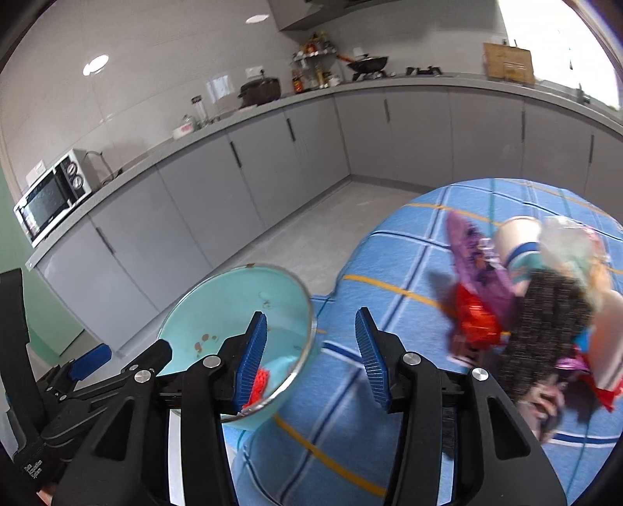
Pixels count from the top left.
Q1. Distance from camera: which is greater, the spot at pixel 291,166 or the spot at pixel 188,286?
Options: the spot at pixel 188,286 | the spot at pixel 291,166
A1. the spot at pixel 291,166

Q2. how far the spot at pixel 188,286 from the spot at pixel 291,166
Options: 92cm | 224cm | 59cm | 144cm
A2. 92cm

Q3. How far is the spot at pixel 374,127 from me, looking through this camera?
Options: 95cm | 196cm | 137cm
A3. 137cm

Q4. Which of these is closer to the viewer: the spot at pixel 308,57 or the spot at pixel 249,183?
Options: the spot at pixel 249,183 | the spot at pixel 308,57
A4. the spot at pixel 249,183

